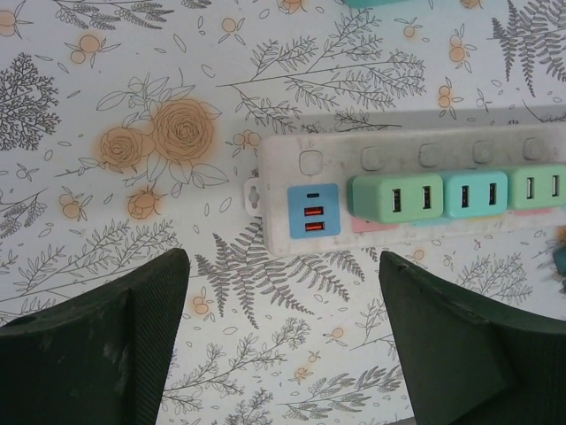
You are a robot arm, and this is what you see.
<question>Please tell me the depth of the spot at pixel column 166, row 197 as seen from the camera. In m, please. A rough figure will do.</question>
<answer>About 0.24 metres.</answer>
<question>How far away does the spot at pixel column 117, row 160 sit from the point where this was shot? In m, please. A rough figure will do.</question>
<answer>Around 0.23 metres.</answer>
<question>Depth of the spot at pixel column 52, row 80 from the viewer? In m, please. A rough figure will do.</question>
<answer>The camera is 0.22 metres from the spot at pixel column 52, row 80.</answer>
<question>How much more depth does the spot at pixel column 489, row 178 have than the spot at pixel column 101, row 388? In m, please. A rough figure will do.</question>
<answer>My estimate is 0.12 metres.</answer>
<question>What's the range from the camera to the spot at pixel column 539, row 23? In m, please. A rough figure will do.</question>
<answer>0.27 metres.</answer>
